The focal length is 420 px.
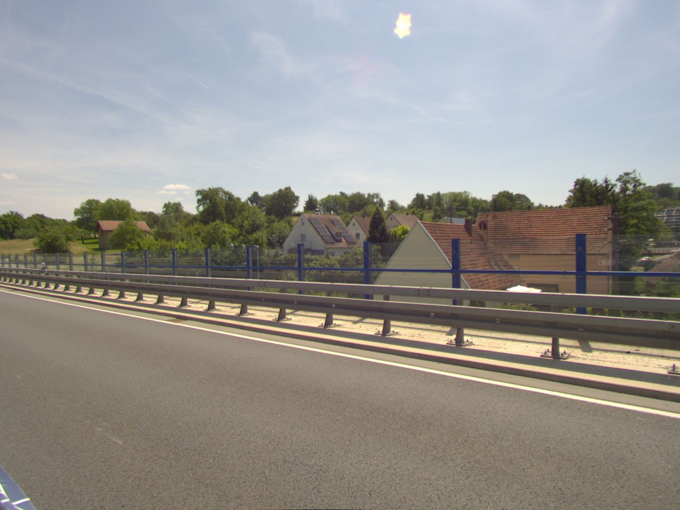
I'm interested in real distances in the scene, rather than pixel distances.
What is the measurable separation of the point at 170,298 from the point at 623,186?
76974 mm

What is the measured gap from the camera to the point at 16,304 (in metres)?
13.6

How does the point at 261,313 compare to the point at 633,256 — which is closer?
the point at 261,313

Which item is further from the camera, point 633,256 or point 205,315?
point 633,256

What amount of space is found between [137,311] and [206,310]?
2.42 meters

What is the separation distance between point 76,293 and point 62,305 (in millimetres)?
3044

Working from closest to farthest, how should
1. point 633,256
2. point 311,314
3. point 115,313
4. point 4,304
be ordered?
point 311,314
point 115,313
point 4,304
point 633,256

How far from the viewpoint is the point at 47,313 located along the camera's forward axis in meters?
11.3

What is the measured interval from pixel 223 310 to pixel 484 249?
35.6 meters

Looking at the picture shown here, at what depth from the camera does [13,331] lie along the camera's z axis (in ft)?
27.7

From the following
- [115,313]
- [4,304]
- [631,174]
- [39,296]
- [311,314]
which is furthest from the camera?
[631,174]

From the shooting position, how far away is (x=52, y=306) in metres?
13.1

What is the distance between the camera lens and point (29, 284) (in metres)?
20.9

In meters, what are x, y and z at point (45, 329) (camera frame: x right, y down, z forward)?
(-6.15, 1.50, 8.60)

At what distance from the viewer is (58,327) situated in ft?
29.6

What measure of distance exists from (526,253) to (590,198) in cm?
1629

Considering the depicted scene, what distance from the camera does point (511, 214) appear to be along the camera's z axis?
5698cm

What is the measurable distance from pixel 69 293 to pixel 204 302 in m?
8.45

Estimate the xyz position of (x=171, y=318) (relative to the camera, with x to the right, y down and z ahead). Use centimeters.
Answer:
(-411, 149, 1016)

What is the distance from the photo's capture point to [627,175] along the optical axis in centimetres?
7178

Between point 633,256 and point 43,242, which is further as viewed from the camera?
point 43,242

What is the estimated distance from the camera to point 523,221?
181ft

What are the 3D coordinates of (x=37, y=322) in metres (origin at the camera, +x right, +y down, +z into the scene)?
(-7.11, 1.54, 9.67)
